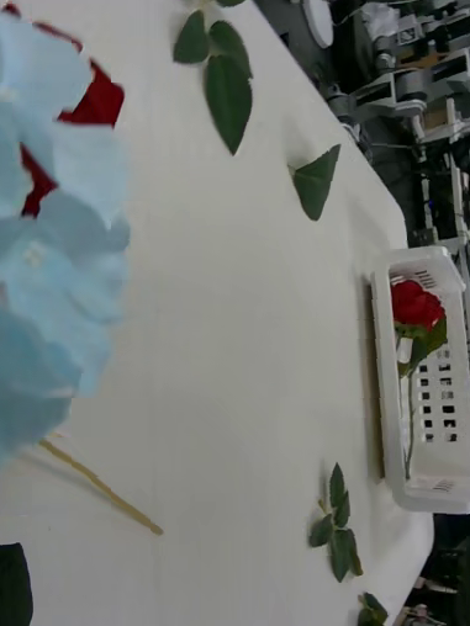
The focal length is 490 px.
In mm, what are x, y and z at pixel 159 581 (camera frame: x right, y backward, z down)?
(-43, -271, 152)

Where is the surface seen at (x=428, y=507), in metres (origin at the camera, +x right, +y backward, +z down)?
(0.256, -0.626, 0.257)

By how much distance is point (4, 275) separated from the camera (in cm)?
10.0

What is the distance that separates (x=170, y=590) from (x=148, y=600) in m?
0.020

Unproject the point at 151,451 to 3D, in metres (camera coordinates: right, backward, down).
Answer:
(-0.048, -0.280, 0.080)

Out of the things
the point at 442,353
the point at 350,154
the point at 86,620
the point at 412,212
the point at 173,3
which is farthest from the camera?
the point at 412,212

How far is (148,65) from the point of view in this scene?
32.3 cm

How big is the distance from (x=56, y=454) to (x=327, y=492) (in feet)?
1.166

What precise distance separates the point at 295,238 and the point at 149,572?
0.352 m

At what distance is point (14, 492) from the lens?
20.3 centimetres

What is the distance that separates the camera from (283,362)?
1.471 ft

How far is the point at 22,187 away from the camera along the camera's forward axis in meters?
0.096

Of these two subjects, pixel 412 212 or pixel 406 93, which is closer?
pixel 406 93

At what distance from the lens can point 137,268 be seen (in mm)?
289

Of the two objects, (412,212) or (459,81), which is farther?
(412,212)

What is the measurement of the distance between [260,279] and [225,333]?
0.270 ft

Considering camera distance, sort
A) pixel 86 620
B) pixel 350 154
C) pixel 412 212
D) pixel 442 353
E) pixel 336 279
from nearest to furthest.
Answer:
pixel 86 620 → pixel 336 279 → pixel 350 154 → pixel 442 353 → pixel 412 212

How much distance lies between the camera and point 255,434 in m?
0.388

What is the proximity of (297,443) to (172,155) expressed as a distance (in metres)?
0.280

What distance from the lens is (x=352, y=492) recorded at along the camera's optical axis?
0.575 metres

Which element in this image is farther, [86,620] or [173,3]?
[173,3]

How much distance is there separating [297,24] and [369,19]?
1488mm

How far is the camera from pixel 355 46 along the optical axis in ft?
11.155
